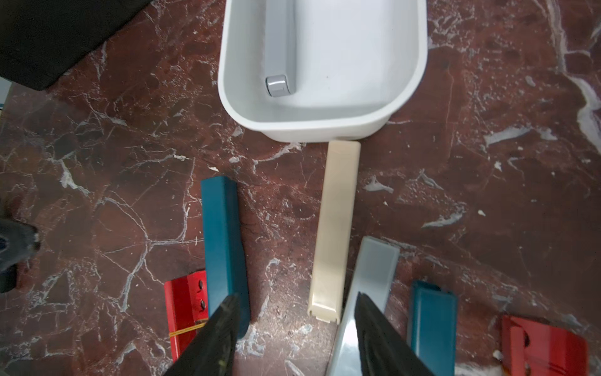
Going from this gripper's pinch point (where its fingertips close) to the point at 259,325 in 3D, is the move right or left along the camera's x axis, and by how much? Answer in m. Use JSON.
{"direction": "left", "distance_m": 0.036}

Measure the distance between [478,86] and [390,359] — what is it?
23.4cm

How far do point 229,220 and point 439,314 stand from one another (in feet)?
0.602

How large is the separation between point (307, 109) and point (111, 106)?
0.980ft

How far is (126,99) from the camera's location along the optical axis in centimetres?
30.6

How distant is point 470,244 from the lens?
17.6 centimetres

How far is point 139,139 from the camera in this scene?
28.7 cm

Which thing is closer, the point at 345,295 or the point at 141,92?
the point at 345,295

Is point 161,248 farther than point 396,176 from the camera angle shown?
Yes

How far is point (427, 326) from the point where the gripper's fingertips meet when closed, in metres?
0.115

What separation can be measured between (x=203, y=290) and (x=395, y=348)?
0.700 ft

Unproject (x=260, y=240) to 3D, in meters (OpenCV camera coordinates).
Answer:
(-0.037, 0.053, 0.223)

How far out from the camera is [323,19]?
0.798ft

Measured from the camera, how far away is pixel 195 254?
0.239m

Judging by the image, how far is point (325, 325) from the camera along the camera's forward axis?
19.4cm

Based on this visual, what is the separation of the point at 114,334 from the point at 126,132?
24.0 centimetres

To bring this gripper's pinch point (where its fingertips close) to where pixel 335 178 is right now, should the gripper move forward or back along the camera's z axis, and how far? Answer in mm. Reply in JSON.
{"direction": "forward", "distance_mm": 82}

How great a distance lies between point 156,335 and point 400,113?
0.343 m

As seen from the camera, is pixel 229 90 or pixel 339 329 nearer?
pixel 339 329

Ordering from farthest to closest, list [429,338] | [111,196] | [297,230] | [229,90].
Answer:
[111,196]
[297,230]
[229,90]
[429,338]

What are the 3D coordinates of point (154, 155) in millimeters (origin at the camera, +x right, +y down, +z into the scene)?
(-185, -37, 277)

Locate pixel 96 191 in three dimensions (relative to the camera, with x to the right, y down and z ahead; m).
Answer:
(-0.277, 0.007, 0.293)

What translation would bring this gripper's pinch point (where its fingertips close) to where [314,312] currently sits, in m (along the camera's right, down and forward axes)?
(0.015, 0.046, 0.077)

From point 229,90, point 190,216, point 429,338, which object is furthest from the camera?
point 190,216

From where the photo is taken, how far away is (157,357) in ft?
0.757

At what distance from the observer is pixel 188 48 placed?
0.957ft

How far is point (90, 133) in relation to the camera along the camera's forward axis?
1.029 ft
